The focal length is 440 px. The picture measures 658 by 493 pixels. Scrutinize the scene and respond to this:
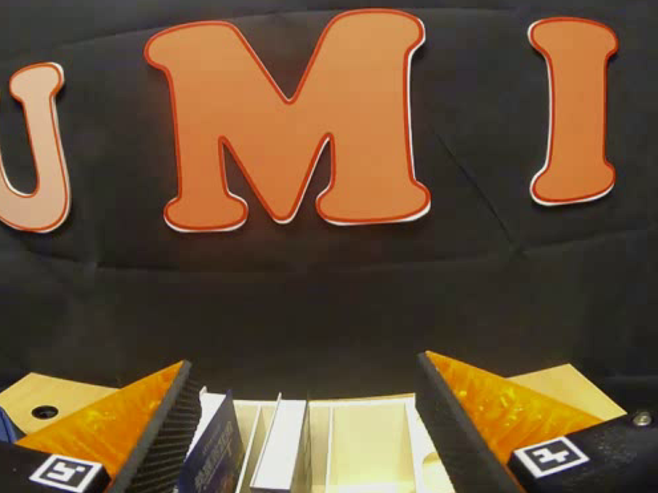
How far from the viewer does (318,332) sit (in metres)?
0.66

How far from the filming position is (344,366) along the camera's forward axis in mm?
695

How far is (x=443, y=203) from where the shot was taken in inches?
22.28

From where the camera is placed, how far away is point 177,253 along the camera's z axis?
23.57 inches

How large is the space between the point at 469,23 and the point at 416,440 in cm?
57.6

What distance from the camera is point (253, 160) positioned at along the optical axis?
1.735ft

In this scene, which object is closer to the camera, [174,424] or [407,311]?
[174,424]

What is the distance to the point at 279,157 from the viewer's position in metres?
0.53

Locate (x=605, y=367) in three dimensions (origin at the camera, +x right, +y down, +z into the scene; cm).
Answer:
(57.4, 31.2, 72.1)

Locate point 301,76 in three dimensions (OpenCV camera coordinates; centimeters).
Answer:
(-3.2, -24.0, 49.4)

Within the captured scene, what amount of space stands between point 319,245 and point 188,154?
0.740ft

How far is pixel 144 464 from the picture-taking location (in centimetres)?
9.0

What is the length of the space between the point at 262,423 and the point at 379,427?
137 millimetres

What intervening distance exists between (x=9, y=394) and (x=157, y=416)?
85.8 centimetres

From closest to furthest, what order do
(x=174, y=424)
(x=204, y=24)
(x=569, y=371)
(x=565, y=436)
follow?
(x=565, y=436) → (x=174, y=424) → (x=204, y=24) → (x=569, y=371)

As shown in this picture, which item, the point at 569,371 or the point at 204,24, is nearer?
the point at 204,24

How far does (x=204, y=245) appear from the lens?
59.0cm

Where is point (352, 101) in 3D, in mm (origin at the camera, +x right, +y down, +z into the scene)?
(33, -204, 505)

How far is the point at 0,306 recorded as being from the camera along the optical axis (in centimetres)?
66.3

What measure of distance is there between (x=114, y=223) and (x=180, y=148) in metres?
0.18

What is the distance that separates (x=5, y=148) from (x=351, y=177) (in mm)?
564

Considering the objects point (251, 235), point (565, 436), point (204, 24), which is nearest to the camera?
point (565, 436)

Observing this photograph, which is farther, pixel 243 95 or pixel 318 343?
pixel 318 343
